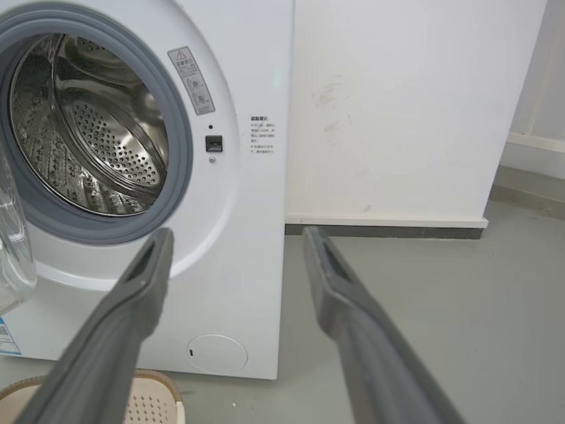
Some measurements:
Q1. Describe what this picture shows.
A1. Two grey gripper fingers reach toward an open white front-loading washing machine with an empty metal drum, beside a plain white panel, with part of a beige perforated basket on the grey floor at the lower left.

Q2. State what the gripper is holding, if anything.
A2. Nothing; its jaws are open and empty

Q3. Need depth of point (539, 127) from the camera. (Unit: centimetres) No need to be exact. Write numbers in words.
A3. One hundred thirty-seven centimetres

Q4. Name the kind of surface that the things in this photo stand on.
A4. A smooth grey floor

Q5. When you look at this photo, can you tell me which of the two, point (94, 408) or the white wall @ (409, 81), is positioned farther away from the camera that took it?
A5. The white wall @ (409, 81)

